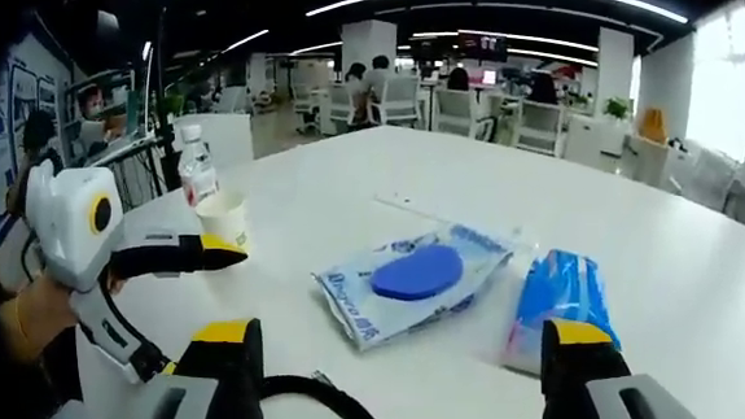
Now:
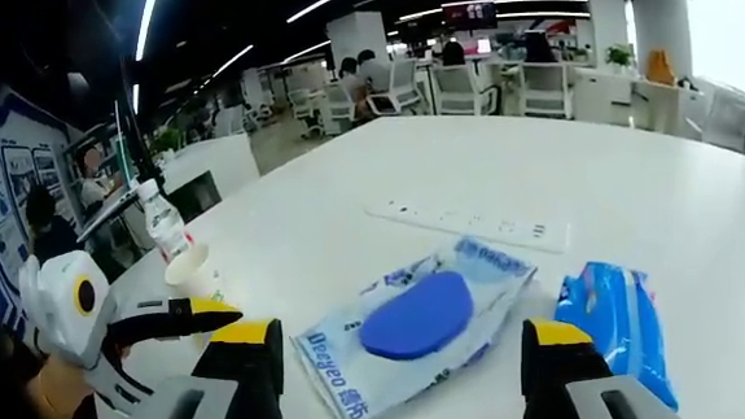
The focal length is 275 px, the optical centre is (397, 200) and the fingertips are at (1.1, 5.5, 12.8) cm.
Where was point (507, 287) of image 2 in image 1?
[490, 261]
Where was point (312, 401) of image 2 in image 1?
[329, 327]
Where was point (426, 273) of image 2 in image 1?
[426, 244]
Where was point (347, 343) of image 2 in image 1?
[361, 285]
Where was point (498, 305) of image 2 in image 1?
[481, 271]
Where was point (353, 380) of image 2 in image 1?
[364, 312]
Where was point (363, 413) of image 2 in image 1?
[374, 335]
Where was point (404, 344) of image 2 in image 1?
[408, 288]
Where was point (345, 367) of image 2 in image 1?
[358, 302]
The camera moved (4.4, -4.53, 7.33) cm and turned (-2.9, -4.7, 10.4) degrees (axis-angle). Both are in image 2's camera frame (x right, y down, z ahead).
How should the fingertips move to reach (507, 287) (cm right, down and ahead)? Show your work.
Match in image 1: (490, 261)
Lens distortion: too large to triangulate
Depth ≈ 22.4 cm
Right of the camera ≈ 9.9 cm
Down from the camera ≈ 7.7 cm
Offset = (right, down, depth) − fingertips = (9.9, 7.7, 22.4) − (1.1, 5.5, 12.8) = (8.8, 2.2, 9.6) cm
Would closing now pinch that exact spot? no
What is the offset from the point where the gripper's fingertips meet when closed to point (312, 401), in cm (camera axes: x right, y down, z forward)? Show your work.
Match in image 1: (329, 327)
Lens distortion: too large to triangulate
Depth ≈ 17.7 cm
Right of the camera ≈ -7.1 cm
Down from the camera ≈ 16.8 cm
Offset = (right, down, depth) − fingertips = (-7.1, 16.8, 17.7) − (1.1, 5.5, 12.8) = (-8.2, 11.3, 4.9) cm
Would closing now pinch that exact spot? no
